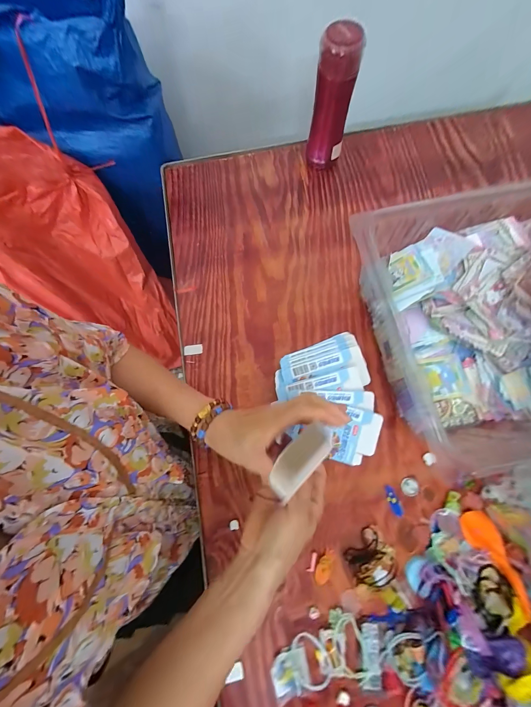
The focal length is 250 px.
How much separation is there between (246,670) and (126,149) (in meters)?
0.97

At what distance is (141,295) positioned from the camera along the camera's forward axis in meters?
0.76

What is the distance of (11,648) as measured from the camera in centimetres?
14.7

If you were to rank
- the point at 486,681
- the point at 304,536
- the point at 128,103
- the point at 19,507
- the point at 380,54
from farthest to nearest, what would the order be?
the point at 128,103 > the point at 380,54 > the point at 486,681 > the point at 304,536 > the point at 19,507

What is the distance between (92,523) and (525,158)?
99.3 cm

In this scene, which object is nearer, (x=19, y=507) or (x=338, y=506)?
(x=19, y=507)

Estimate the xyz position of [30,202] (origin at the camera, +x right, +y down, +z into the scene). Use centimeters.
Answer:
(-49.9, -32.1, 53.1)

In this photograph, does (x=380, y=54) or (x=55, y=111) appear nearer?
(x=380, y=54)

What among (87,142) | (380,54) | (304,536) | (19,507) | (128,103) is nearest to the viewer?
(19,507)

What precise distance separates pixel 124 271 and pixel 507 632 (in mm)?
965

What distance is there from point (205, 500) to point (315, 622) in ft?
0.69

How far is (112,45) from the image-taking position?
0.41 metres

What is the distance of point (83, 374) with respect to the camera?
24.0 centimetres

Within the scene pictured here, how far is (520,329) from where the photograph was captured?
34.3cm

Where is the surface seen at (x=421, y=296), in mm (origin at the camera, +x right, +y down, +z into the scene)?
(232, -85, 373)

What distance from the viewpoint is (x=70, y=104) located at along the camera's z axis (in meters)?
0.48

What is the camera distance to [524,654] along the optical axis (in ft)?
0.95

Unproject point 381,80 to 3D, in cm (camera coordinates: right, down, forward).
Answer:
(20.8, -48.8, 44.7)

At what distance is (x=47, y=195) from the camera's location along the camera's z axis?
1.793 feet

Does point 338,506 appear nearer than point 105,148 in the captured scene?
Yes

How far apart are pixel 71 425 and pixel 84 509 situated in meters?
0.07

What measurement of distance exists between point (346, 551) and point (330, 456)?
123 mm

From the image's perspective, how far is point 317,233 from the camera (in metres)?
0.50
